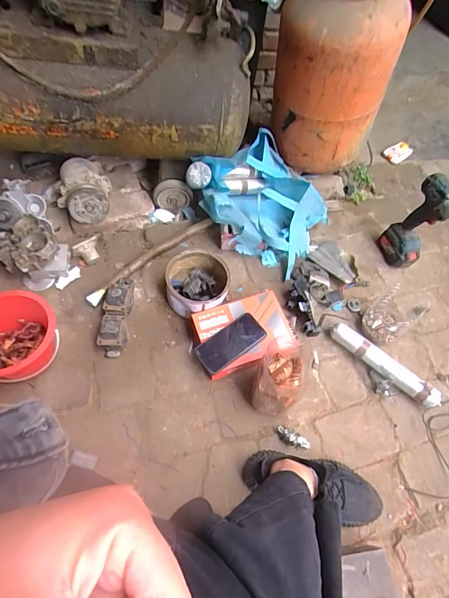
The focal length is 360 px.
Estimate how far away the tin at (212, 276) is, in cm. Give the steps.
Opposite edges: (188, 249), (188, 319)
Physical size parallel to the image plane ≈ 17.3 cm
Apparent size = 319 - 249 = 70 px
Depth = focal length * physical size / apparent size = 360 * 17.3 / 70 = 89.0 cm
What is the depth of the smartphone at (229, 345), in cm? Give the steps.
Opposite edges: (200, 364), (258, 323)
Physical size parallel to the image plane ≈ 16.1 cm
Apparent size = sqrt((258 - 200)^2 + (364 - 323)^2) = 71 px
Depth = focal length * physical size / apparent size = 360 * 16.1 / 71 = 81.6 cm
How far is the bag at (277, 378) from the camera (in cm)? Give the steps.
Opposite edges: (284, 345), (274, 415)
Physical size parallel to the image plane ≈ 14.9 cm
Apparent size = sqrt((284 - 274)^2 + (415 - 345)^2) = 71 px
Depth = focal length * physical size / apparent size = 360 * 14.9 / 71 = 75.5 cm
